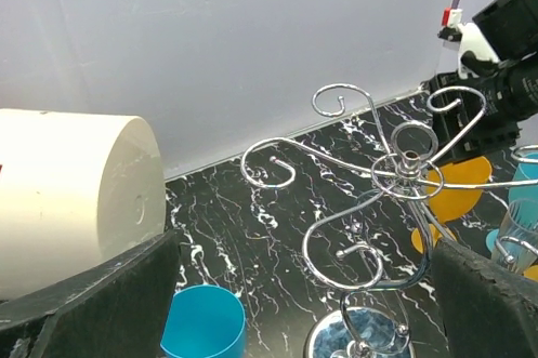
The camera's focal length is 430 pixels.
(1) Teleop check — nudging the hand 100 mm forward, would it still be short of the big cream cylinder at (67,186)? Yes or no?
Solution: Yes.
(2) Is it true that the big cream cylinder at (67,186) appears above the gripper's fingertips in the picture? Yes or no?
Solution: Yes.
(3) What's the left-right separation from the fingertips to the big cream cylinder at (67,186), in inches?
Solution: 9.7 to the left
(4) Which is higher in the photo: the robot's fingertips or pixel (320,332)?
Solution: The robot's fingertips.
